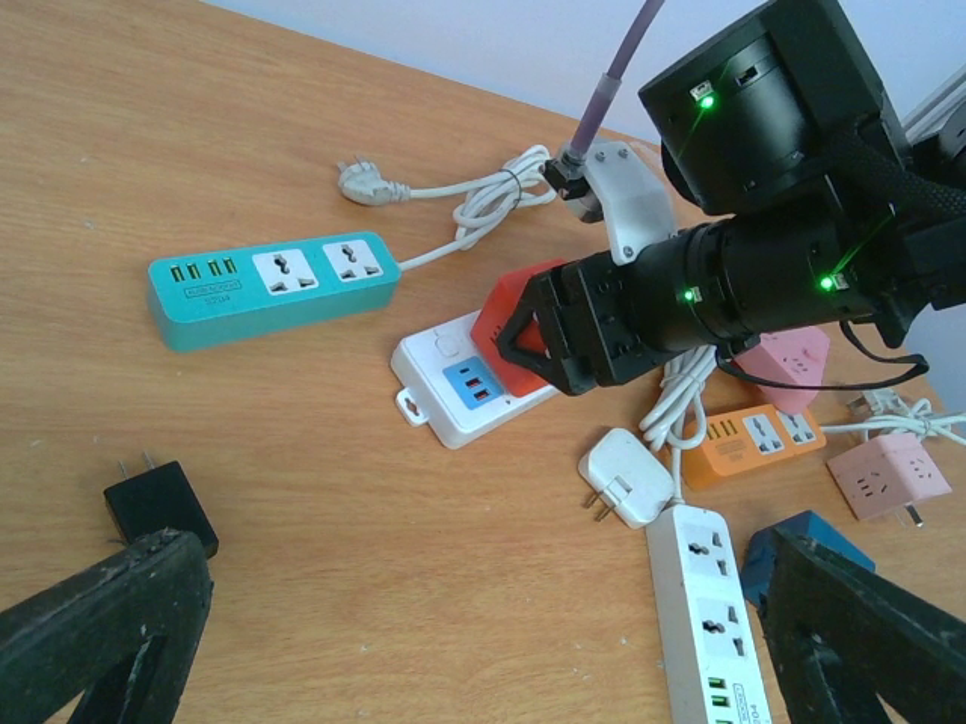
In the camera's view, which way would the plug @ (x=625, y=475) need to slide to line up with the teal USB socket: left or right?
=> Left
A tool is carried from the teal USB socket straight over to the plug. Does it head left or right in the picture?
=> Right
